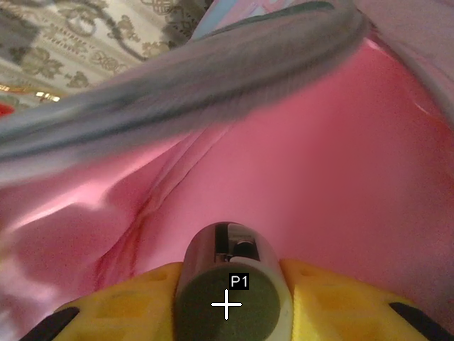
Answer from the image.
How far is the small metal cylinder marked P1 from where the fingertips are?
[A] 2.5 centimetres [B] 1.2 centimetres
A
